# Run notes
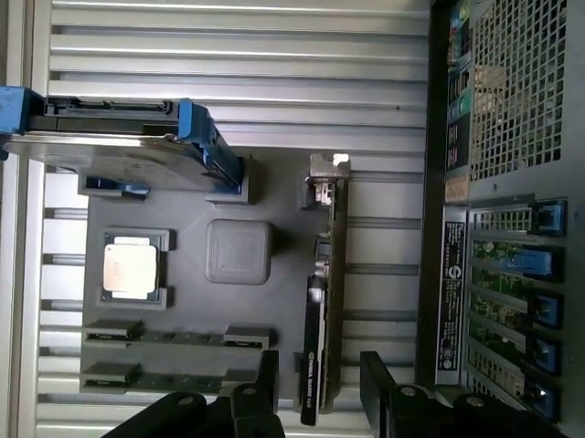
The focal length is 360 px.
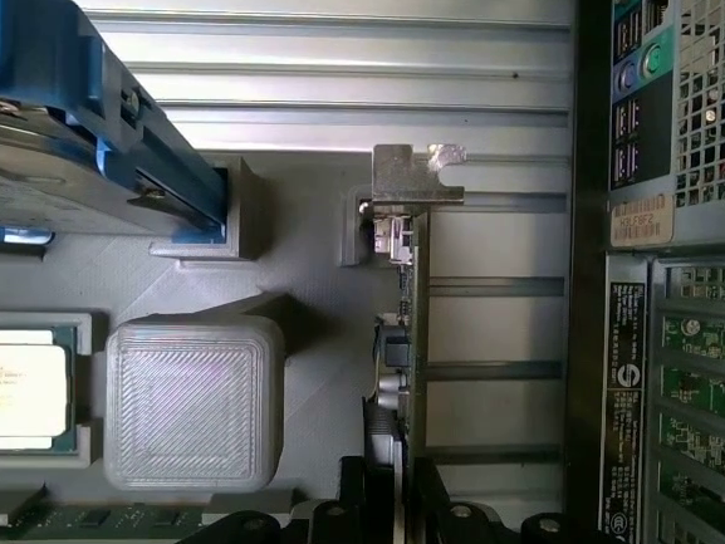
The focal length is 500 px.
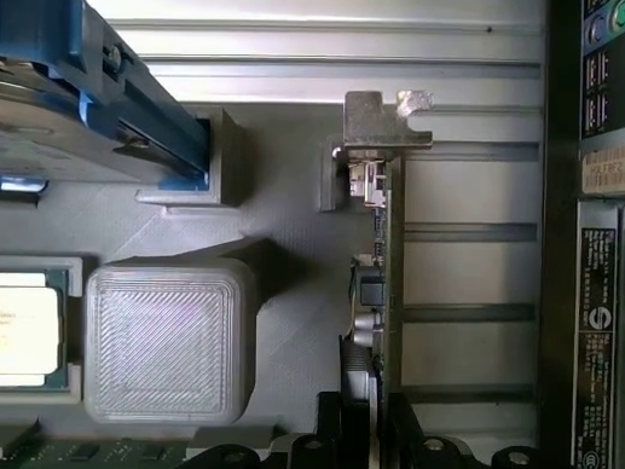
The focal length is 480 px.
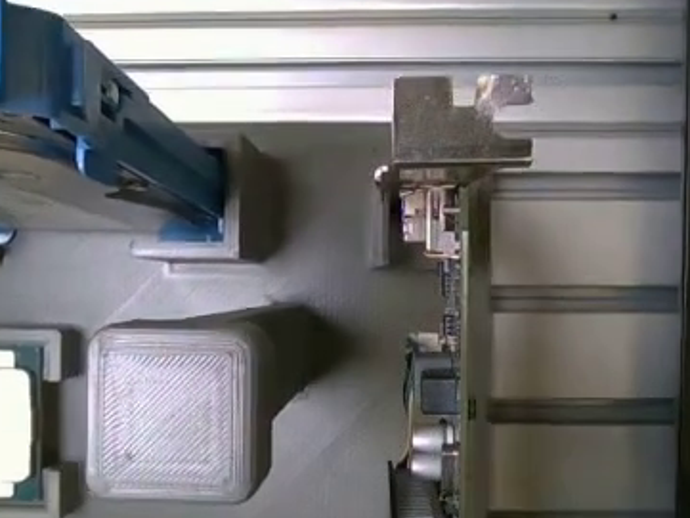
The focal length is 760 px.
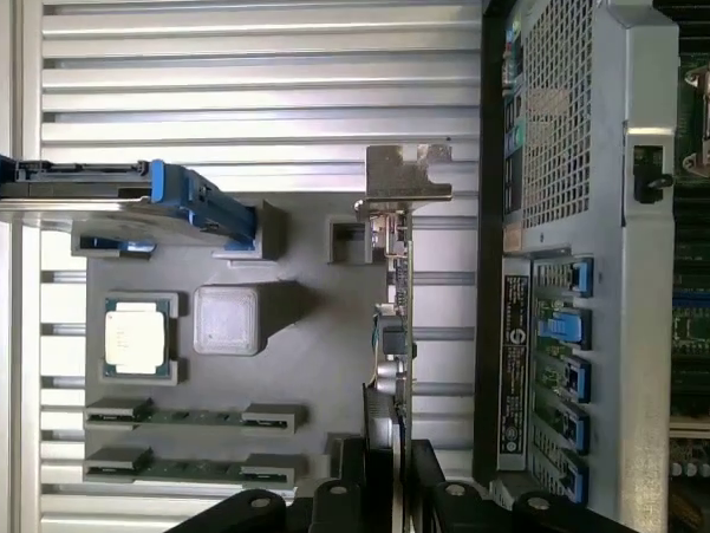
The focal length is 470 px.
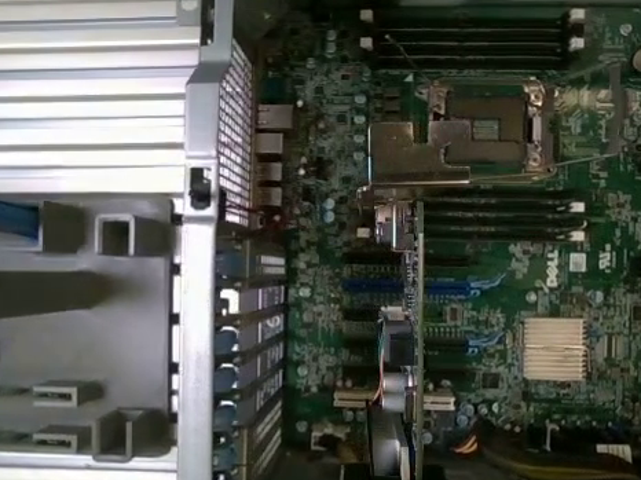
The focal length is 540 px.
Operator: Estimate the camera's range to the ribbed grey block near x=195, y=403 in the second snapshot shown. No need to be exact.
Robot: 79 mm
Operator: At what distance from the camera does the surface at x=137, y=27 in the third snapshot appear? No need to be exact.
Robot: 228 mm
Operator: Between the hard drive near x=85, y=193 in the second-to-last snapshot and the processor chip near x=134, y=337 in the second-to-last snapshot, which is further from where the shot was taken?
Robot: the processor chip
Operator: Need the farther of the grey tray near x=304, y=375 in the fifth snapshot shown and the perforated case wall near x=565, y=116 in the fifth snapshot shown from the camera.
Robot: the grey tray
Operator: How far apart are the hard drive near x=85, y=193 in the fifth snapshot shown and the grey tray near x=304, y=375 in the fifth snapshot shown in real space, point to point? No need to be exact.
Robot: 193 mm
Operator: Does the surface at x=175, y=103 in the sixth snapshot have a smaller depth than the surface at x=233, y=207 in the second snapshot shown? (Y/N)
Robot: N
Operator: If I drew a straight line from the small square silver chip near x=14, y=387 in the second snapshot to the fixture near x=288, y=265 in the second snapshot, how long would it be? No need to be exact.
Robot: 122 mm
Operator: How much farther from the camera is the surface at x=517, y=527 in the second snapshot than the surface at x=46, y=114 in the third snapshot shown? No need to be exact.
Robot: 137 mm
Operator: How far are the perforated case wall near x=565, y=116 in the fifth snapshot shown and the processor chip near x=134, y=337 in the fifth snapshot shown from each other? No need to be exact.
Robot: 293 mm
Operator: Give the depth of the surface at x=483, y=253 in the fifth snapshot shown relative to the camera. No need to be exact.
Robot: 312 mm
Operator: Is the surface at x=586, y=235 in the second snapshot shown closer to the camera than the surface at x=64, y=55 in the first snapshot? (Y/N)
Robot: Y
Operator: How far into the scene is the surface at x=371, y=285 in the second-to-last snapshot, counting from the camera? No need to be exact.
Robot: 328 mm
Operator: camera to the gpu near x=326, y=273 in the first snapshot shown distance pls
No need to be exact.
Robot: 228 mm
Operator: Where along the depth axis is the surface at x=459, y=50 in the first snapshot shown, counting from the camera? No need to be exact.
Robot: 269 mm
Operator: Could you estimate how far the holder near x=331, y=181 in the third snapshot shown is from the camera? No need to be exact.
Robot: 175 mm
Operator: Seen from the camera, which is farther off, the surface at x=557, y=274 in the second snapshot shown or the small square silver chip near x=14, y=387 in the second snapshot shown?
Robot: the surface at x=557, y=274 in the second snapshot shown
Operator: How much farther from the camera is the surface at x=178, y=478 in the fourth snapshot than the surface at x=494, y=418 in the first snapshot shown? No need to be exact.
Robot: 32 mm
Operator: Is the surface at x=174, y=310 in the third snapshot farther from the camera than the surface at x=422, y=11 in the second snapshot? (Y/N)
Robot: N
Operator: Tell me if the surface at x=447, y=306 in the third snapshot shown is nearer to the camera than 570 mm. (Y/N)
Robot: Y
